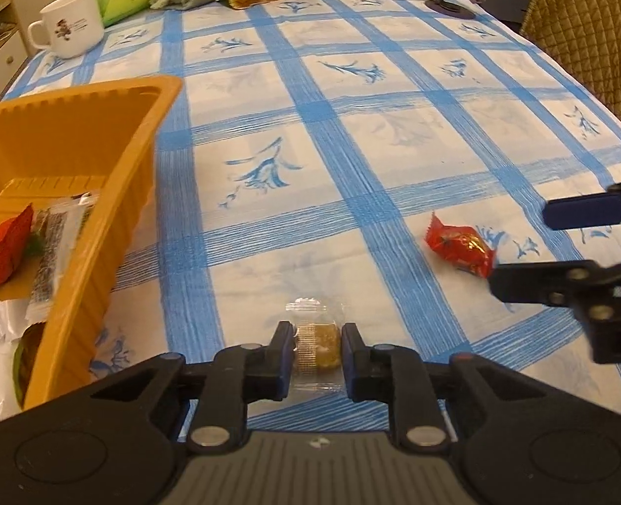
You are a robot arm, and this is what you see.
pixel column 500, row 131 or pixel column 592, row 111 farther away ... pixel column 592, row 111
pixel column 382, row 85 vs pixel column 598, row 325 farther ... pixel column 382, row 85
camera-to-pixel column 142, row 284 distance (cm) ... 19.1
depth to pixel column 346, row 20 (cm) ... 40.7
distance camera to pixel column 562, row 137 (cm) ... 28.4
